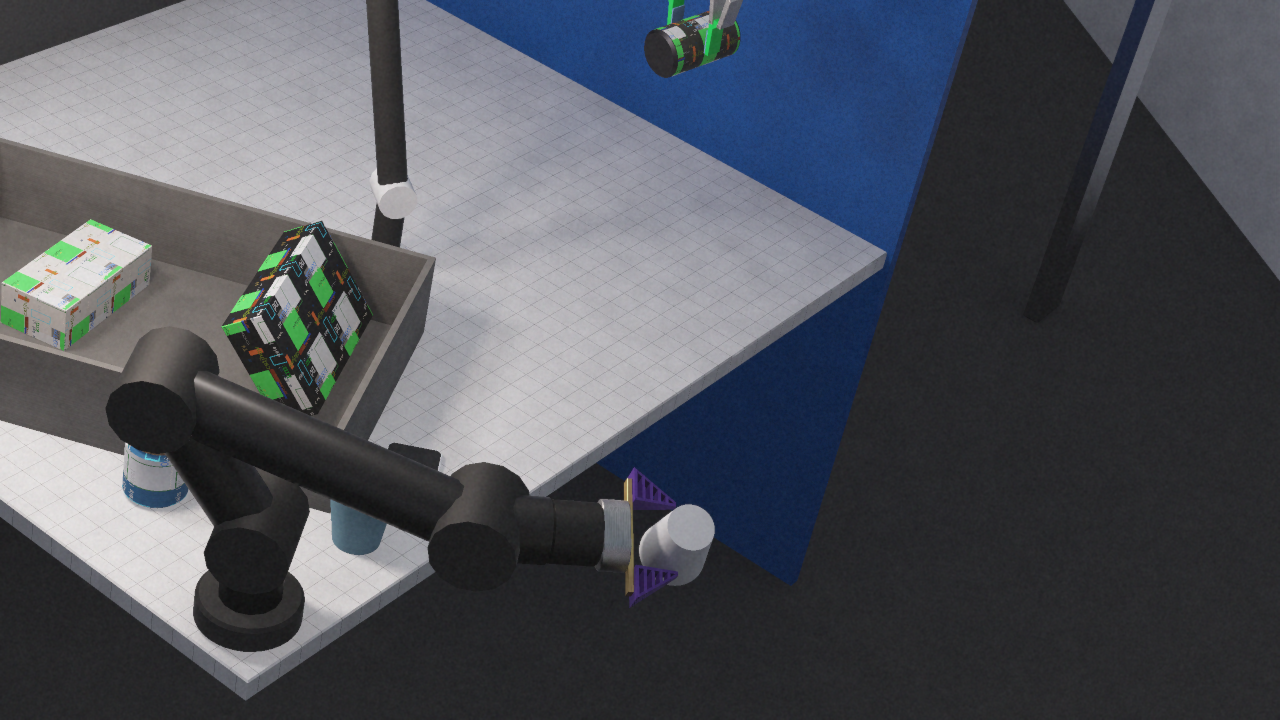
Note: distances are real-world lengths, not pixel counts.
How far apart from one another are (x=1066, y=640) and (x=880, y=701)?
15.81 inches

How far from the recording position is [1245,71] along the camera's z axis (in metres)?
4.962

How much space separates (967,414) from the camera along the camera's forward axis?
4176mm

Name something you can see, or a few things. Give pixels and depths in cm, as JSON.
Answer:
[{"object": "cup", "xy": [679, 543], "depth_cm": 224.5}]

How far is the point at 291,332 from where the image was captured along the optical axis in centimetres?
265.3

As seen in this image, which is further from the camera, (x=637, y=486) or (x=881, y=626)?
(x=881, y=626)

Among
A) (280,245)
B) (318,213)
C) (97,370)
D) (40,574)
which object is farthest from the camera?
(40,574)

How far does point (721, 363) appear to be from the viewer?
9.768ft

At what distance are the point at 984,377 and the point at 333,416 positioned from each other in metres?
1.891

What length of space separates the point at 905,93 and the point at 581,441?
77.2cm

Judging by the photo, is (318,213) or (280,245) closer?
(280,245)

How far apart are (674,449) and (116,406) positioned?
63.92 inches

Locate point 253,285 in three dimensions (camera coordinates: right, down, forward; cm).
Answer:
(-47.4, -9.1, 269.2)

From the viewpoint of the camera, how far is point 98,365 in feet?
8.281

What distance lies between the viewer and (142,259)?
2.820 m

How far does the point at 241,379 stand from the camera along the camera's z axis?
274.4 cm

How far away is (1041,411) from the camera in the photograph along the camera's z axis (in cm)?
423.2

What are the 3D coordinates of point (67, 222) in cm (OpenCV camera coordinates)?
(-75.9, -18.2, 290.8)
